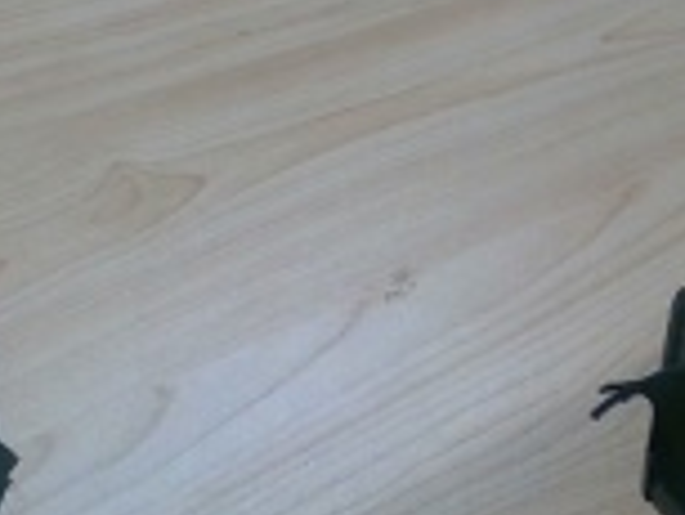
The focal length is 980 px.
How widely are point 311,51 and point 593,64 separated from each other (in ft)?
0.34

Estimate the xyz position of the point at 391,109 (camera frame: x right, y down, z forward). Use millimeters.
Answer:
(16, -49, 338)

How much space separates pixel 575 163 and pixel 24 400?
0.648 ft

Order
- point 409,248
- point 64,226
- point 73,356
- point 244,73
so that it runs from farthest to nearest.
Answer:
point 244,73 > point 409,248 > point 64,226 > point 73,356

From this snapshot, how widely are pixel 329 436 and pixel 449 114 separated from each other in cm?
13.6

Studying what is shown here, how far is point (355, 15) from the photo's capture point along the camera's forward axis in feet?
1.20

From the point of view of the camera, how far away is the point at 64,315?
26.1 centimetres

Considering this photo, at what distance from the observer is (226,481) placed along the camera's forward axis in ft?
0.78

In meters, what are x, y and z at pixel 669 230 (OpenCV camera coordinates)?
(0.104, -0.008, 0.326)

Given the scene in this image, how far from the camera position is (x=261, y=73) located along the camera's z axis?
1.106ft

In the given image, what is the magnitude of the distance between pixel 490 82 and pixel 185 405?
171 millimetres

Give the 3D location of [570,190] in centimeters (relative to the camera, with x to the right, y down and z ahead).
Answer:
(7.4, -2.1, 33.0)

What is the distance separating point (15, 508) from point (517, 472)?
0.13 m

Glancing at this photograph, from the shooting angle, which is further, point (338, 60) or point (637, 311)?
point (338, 60)

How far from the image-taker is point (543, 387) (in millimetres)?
277

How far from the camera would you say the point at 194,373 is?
25.7cm

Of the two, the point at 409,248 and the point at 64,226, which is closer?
the point at 64,226

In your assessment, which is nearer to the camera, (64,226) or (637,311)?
(64,226)

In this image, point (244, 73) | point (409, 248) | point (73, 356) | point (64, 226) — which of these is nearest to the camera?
point (73, 356)

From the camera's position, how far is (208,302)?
0.27 metres

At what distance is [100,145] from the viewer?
0.30m

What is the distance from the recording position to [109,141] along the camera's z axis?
30.5cm

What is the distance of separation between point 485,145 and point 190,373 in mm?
136
